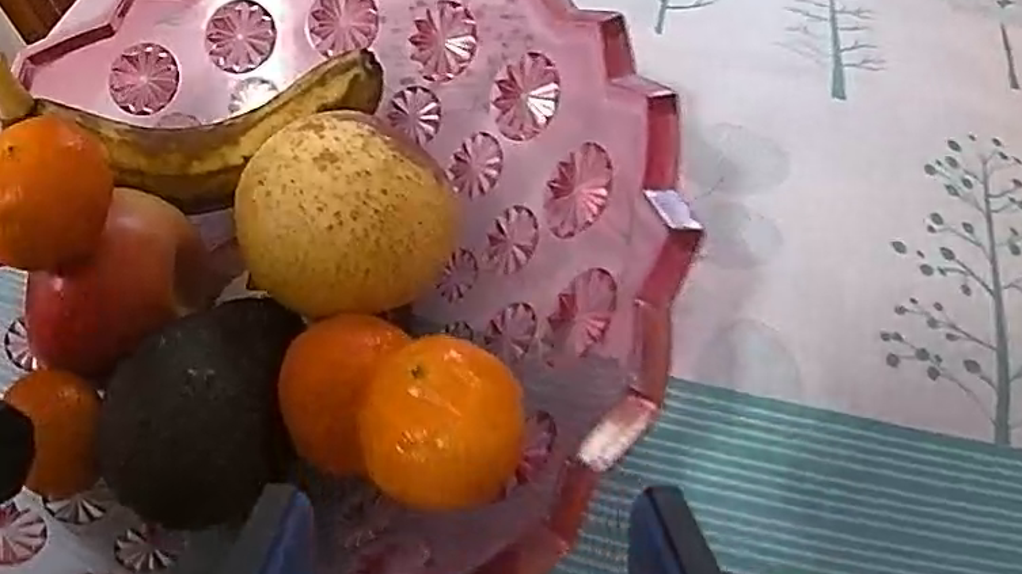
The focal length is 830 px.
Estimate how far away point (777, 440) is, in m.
0.24
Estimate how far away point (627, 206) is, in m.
0.22
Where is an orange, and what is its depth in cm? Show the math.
Pixel: (440, 406)
Endpoints: (442, 335), (442, 509)
Size in pixels = 509 - 335 = 174 px
True size ≈ 3.9 cm
Distance from the camera = focal length · true size / size in pixels = 830 · 3.9 / 174 = 18.6 cm
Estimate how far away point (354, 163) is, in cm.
22.2
